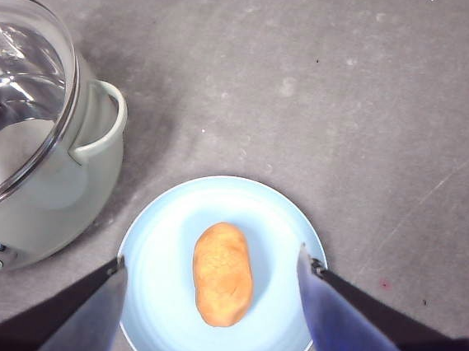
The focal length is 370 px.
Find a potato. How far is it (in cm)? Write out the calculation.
Pixel: (223, 274)
Opposite edges: (218, 223), (228, 326)
Apparent span = √((228 − 218)² + (326 − 223)²) = 103 px
Physical span ≈ 8.9 cm
Distance from the camera = focal length × physical span ÷ apparent span = 370 × 8.9 ÷ 103 = 32.0 cm
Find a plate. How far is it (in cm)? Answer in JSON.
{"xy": [158, 269], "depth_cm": 36.8}
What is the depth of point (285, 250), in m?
0.369
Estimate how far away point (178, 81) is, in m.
0.463
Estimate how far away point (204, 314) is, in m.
0.311
